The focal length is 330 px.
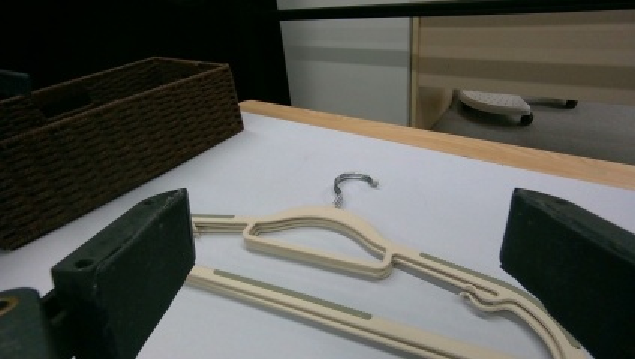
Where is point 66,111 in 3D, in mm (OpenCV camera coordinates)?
(-474, -128, 611)

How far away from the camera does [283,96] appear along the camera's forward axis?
1.53 m

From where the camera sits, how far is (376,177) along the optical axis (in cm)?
42.4

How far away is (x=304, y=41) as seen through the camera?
1712mm

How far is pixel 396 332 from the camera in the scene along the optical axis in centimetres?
24.4

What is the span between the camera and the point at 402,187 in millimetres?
399

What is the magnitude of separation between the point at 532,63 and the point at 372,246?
1.28 metres

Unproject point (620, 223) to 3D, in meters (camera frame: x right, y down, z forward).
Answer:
(0.287, 0.042, 0.305)

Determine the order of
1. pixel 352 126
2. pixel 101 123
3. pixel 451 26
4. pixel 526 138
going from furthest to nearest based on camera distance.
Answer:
1. pixel 526 138
2. pixel 451 26
3. pixel 352 126
4. pixel 101 123

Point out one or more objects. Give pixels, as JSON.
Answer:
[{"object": "hanger", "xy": [352, 259]}]

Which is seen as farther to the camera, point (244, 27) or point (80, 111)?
point (244, 27)

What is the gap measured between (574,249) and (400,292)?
22.0cm

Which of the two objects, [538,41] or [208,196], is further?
[538,41]

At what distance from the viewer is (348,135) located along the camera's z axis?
536mm

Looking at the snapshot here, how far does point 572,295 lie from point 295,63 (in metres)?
1.88

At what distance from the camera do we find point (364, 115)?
5.727 feet

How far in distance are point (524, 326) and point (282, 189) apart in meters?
0.29

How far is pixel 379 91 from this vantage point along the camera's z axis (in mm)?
1623
